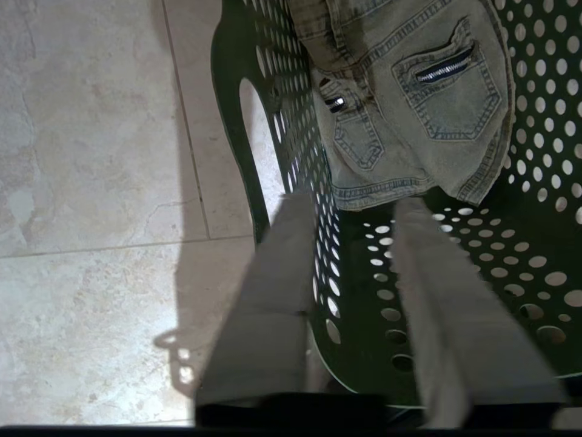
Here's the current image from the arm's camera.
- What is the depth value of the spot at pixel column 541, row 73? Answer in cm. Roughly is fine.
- Around 37 cm
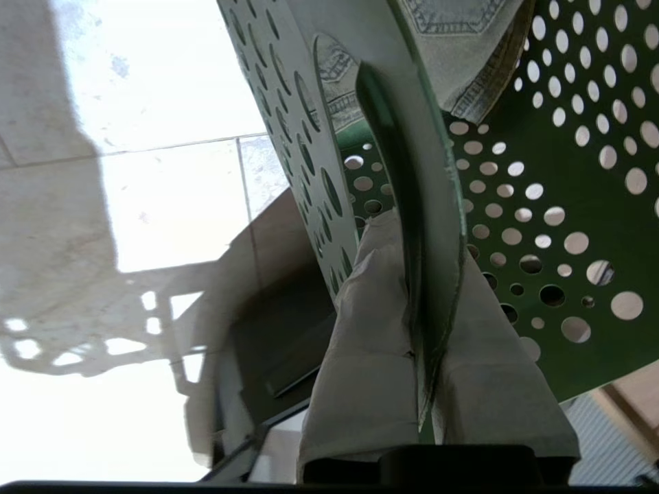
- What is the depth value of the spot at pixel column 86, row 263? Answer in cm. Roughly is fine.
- Around 52 cm
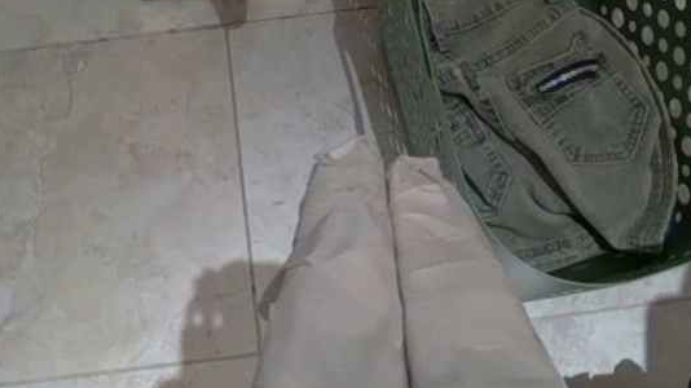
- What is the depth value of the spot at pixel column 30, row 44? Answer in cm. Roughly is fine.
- Around 86 cm
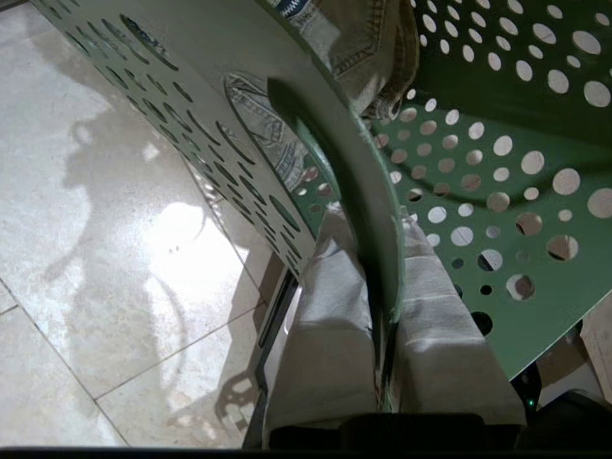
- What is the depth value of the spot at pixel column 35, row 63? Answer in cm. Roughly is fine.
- Around 67 cm
